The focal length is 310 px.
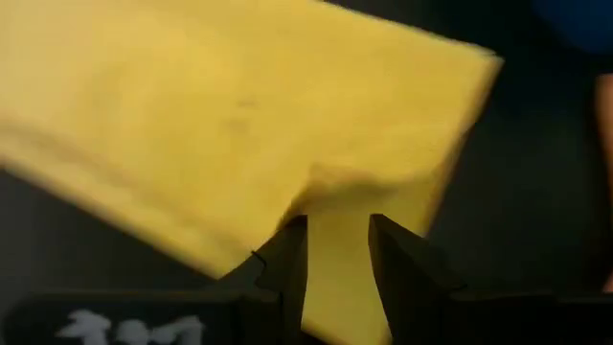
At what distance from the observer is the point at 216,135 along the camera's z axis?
15.3 cm

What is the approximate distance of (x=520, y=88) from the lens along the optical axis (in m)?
0.161

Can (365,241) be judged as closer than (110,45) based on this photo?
Yes

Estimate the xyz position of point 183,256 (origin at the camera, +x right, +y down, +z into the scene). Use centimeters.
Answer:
(-5.5, 3.6, 13.6)

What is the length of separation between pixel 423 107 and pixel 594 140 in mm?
82

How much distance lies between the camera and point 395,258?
0.267 ft

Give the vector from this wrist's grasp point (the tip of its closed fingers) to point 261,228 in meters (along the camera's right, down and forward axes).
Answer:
(-0.031, 0.006, 0.028)

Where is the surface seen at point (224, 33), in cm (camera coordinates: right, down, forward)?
(-4.7, -8.0, 17.5)

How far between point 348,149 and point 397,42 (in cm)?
7.0

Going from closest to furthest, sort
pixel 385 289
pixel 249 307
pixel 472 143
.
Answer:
pixel 249 307, pixel 385 289, pixel 472 143

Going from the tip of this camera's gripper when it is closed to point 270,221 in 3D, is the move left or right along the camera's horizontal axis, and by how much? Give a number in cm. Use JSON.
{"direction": "left", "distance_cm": 2.7}

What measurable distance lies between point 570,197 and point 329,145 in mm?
111

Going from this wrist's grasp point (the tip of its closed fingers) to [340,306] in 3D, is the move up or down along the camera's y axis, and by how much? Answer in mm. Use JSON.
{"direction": "down", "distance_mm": 36}

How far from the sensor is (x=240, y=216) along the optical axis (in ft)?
0.459

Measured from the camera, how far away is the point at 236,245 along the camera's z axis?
5.33 inches

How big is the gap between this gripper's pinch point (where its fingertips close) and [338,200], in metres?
0.032

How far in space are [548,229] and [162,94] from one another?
19.5 cm

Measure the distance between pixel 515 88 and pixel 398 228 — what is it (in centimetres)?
12.3

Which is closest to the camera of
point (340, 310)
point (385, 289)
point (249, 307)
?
point (249, 307)

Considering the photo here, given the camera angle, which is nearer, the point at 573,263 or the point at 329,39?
the point at 573,263

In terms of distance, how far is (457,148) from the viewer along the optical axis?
15.1cm

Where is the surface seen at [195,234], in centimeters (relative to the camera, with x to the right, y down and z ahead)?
(-5.0, 2.7, 13.8)

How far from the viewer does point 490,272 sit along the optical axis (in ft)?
0.425

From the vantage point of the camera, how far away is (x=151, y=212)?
14.1 cm

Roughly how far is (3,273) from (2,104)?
88mm

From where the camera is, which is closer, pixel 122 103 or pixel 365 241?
pixel 365 241

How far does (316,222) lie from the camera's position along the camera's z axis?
137mm
